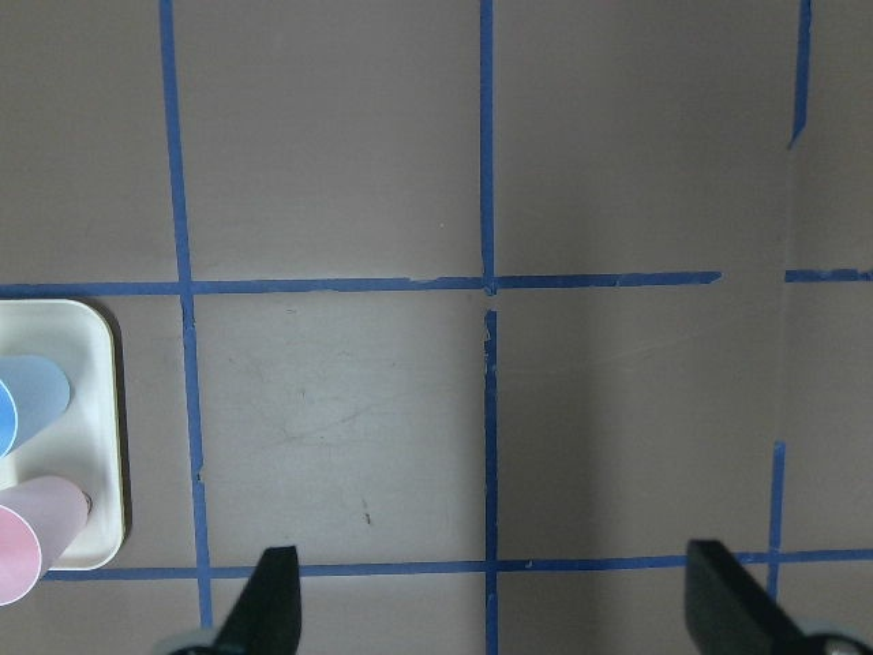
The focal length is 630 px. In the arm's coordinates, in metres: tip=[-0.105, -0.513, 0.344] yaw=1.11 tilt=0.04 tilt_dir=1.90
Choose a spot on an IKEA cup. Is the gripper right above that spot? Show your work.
IKEA cup: at (34, 388)
Where the gripper would land: (447, 363)
Error right in the picture ~ -0.299 m
Error up in the picture ~ -0.005 m
Picture right, in the arm's axes = (cos(yaw), sin(yaw)) = (cos(1.11), sin(1.11)) = (0.445, 0.896)
Picture up, in the arm's axes = (-sin(yaw), cos(yaw)) = (-0.896, 0.445)
Move = error right * picture right + error up * picture up = -0.299 * (0.445, 0.896) + (-0.005) * (-0.896, 0.445) = (-0.129, -0.270) m
Target = tip + move = (-0.105, -0.513) + (-0.129, -0.270) = (-0.234, -0.783) m
Length of the move = sqrt((-0.129)**2 + (-0.270)**2) = 0.299 m
Lined up (within 0.02 m)? 0.299 >= 0.02, so no
